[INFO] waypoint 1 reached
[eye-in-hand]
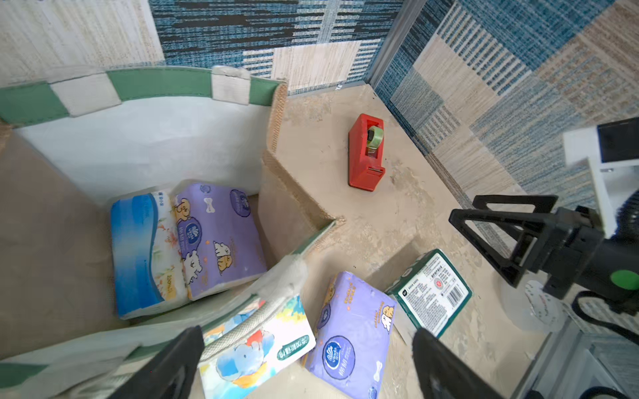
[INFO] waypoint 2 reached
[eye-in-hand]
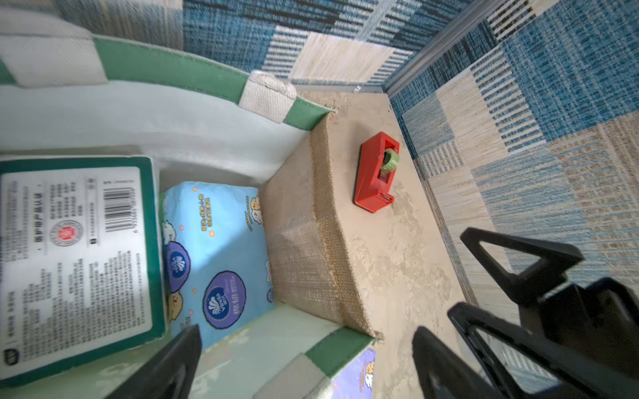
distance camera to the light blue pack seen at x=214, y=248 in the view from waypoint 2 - 8.2 inches.
